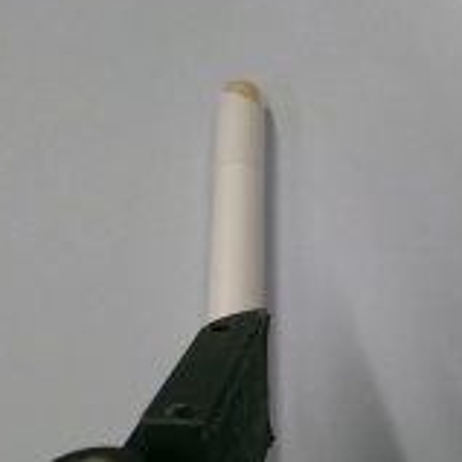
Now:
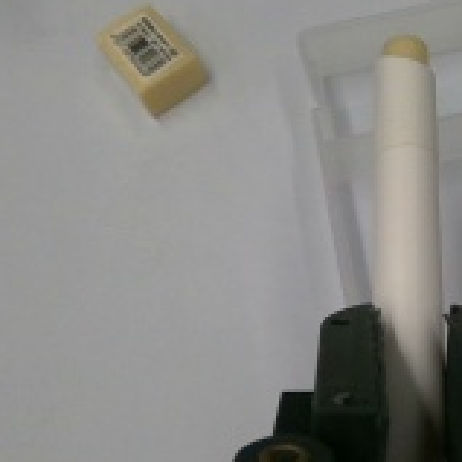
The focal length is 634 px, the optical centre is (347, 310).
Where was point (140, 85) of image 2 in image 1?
out of view
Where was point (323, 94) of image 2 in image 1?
out of view
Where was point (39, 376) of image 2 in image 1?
[203, 84]
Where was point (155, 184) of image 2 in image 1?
out of view
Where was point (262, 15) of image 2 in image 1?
out of view
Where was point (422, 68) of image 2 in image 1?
out of view
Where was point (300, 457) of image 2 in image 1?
on the gripper
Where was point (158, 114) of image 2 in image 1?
out of view
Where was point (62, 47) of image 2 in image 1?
out of view
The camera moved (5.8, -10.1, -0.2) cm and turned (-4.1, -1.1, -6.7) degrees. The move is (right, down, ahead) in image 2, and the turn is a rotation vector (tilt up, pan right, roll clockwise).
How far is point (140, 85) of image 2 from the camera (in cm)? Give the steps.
Same point in image 1: out of view, so can't triangulate
Depth by eye ≈ 19.7 cm
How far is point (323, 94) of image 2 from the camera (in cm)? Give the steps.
Same point in image 1: out of view, so can't triangulate
Depth by eye ≈ 20.2 cm
